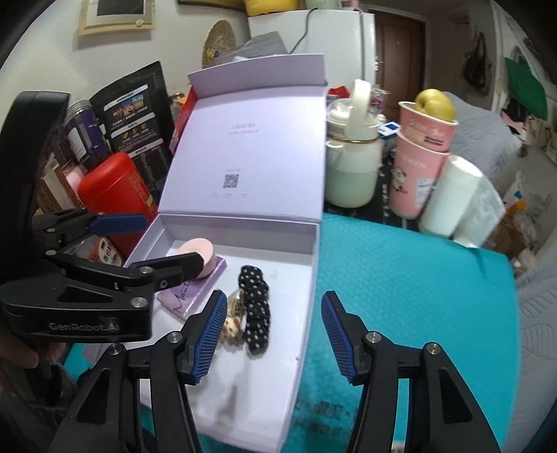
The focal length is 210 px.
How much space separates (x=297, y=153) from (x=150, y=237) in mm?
221

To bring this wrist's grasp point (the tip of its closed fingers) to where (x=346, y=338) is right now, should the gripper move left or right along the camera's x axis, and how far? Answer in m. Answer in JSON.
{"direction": "right", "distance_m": 0.029}

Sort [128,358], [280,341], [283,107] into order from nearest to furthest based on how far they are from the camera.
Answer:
[128,358], [280,341], [283,107]

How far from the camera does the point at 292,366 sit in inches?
7.06

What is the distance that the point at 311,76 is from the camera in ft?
0.822

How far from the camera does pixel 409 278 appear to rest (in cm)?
22.1

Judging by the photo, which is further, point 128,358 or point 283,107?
point 283,107

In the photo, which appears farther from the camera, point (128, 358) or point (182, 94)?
point (182, 94)

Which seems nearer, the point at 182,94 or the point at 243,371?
the point at 243,371

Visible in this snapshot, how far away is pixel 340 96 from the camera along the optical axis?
21.60 inches

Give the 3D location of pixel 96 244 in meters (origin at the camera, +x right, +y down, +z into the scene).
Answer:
(-0.245, 0.008, 0.222)

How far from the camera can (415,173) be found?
238mm

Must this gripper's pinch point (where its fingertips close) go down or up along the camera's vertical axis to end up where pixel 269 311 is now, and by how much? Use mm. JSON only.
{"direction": "down", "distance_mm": 36}

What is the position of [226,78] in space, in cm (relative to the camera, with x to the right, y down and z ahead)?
(-7.7, -25.7, 26.9)

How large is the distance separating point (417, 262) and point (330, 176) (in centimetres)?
16.9

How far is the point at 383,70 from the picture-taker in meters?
2.254

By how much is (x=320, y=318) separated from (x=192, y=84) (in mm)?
403

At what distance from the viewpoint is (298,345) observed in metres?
0.193

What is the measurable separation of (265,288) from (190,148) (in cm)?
22.6

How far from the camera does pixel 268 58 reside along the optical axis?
0.761 ft

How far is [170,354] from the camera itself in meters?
0.066

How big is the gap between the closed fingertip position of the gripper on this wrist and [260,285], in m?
0.097

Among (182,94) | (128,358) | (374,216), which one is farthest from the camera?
(182,94)

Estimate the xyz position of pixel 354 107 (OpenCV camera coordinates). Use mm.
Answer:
(93, -151, 203)

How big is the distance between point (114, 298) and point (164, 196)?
0.237 m

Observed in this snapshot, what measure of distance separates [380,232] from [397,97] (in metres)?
3.687

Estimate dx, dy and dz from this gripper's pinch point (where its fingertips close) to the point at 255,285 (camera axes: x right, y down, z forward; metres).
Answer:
(-0.020, 0.013, 0.089)
